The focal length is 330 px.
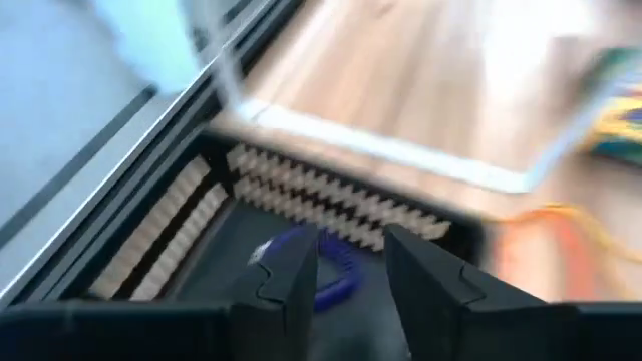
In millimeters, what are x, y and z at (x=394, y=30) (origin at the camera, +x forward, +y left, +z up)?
(321, -70, 152)

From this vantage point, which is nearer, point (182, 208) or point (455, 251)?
point (455, 251)

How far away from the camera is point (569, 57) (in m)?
0.30

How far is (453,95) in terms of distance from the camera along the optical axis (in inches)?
10.57

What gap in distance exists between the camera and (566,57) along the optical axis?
29.7 cm

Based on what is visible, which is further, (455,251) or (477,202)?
(477,202)

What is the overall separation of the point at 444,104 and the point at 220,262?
0.21 metres

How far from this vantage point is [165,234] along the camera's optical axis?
0.17 metres

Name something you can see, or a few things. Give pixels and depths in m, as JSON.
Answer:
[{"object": "black basket", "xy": [182, 215], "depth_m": 0.178}]

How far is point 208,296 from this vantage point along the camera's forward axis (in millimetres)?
178

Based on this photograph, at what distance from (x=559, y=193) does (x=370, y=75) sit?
0.552 feet

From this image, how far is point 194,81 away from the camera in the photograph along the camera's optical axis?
253 mm

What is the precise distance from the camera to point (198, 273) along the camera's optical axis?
185mm

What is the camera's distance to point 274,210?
0.662 ft

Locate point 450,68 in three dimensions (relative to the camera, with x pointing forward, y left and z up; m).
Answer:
(0.289, -0.114, 0.103)

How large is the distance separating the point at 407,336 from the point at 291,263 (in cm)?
3.9

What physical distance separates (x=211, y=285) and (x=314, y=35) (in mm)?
249

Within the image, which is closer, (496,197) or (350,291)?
(350,291)
